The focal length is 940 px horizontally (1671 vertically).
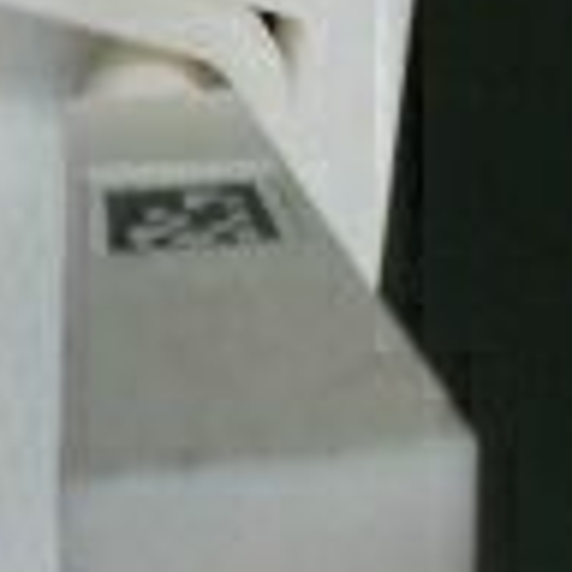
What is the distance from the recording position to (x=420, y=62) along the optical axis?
214 mm

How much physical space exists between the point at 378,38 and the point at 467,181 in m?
0.05

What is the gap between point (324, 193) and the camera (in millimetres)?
186

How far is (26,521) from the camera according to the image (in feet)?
0.71

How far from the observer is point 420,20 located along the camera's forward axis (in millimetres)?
212

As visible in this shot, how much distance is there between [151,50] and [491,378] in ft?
0.32

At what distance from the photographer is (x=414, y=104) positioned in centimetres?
21.5

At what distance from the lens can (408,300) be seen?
0.22 meters

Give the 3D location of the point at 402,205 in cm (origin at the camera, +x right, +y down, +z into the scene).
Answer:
(2.6, -1.0, 21.9)

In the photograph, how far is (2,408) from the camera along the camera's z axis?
21.0 cm

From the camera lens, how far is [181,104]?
0.582ft

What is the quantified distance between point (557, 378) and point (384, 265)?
0.05m

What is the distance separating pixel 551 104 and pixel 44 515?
0.13m

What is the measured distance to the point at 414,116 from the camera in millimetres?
216

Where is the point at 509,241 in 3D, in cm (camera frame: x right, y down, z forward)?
(5.2, -0.6, 22.5)

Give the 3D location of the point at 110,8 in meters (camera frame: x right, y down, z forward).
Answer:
(-0.033, -0.029, 0.172)
